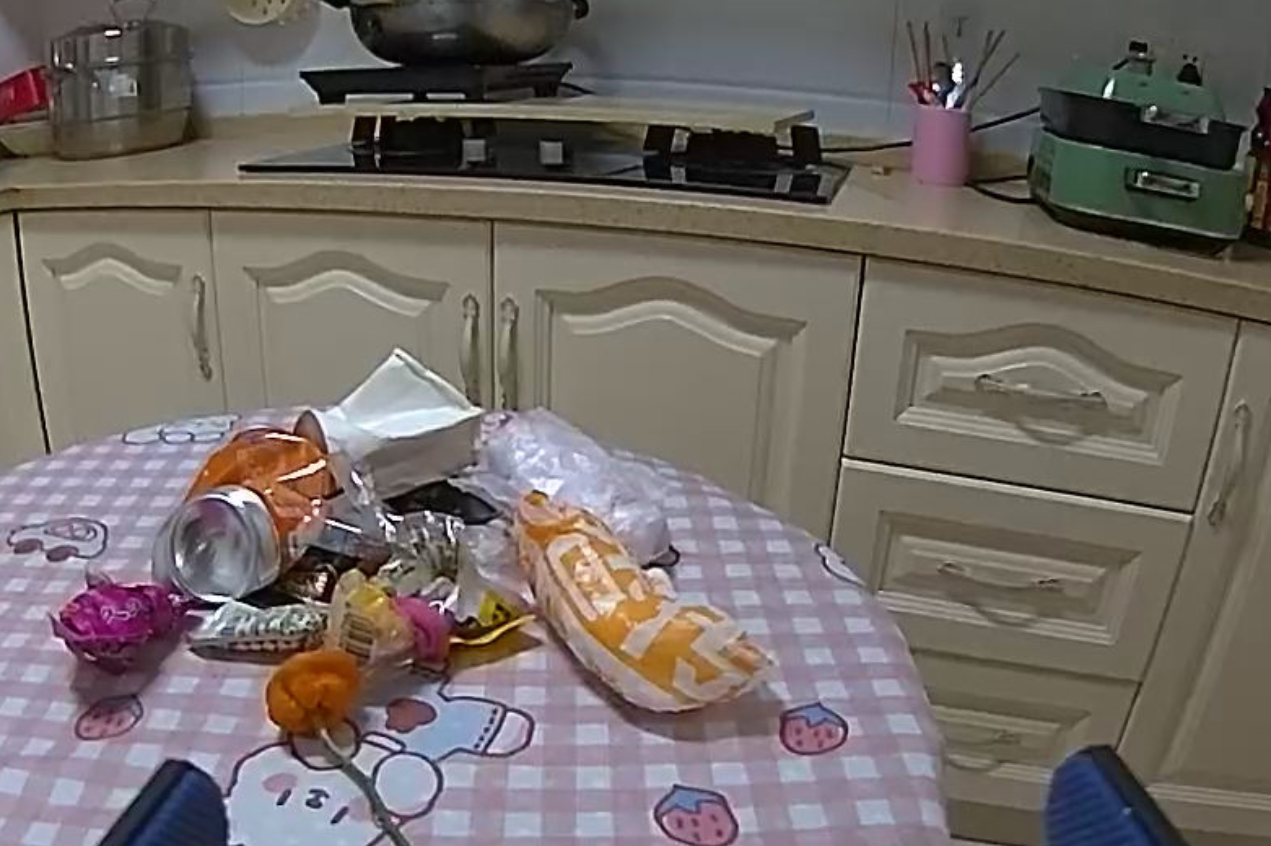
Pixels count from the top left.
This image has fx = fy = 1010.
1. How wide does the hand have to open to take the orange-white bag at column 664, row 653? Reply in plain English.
Probably around 4.7cm.
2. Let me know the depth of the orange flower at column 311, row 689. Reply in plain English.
34.3cm from the camera.
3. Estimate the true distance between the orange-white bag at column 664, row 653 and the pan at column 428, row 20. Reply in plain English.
My estimate is 109.9cm.
